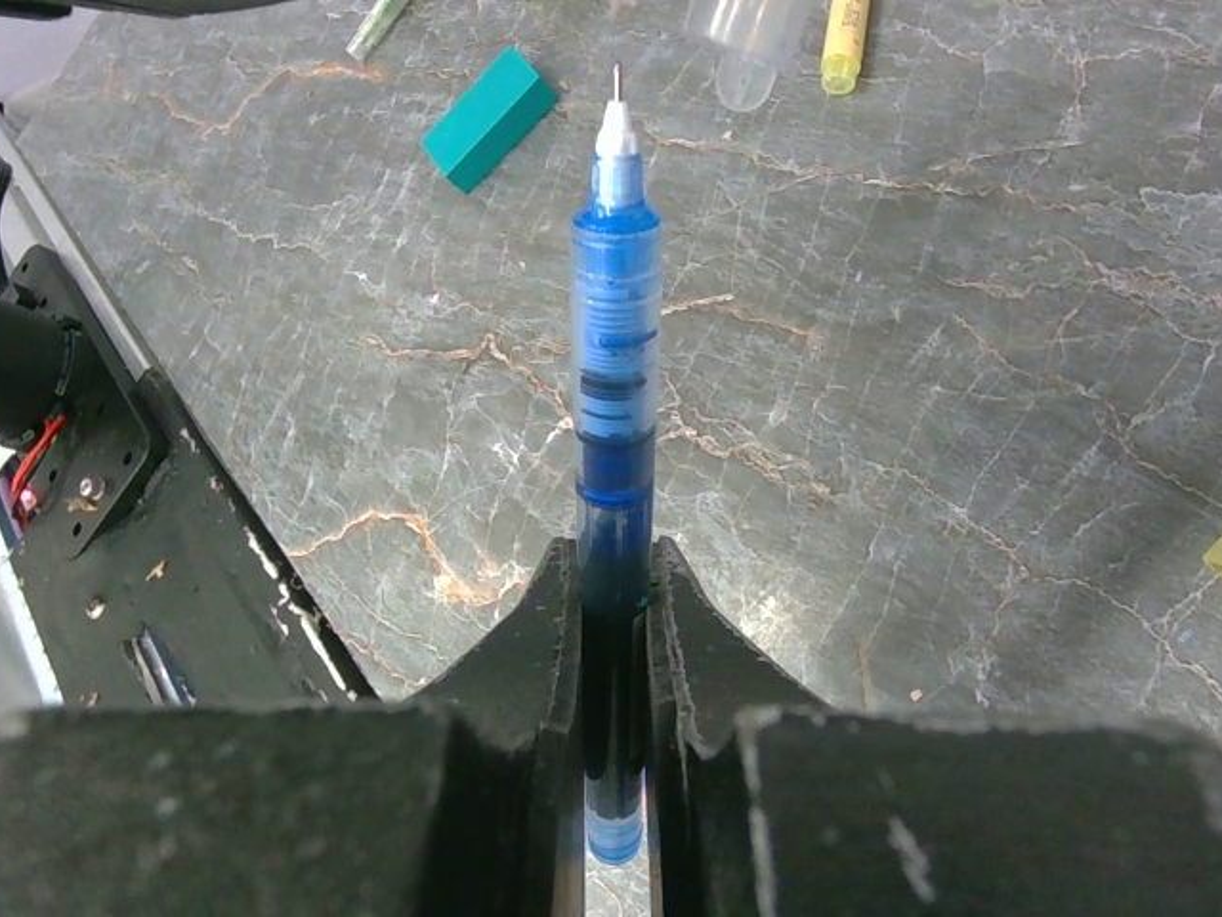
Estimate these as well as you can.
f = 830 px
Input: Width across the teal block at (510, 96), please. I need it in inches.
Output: 1.0 inches
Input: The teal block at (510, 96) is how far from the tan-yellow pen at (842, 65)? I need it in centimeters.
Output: 11.9 centimeters
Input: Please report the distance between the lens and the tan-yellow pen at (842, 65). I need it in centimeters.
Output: 23.7 centimeters
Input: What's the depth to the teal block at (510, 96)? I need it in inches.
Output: 11.5 inches
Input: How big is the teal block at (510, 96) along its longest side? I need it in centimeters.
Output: 4.8 centimeters
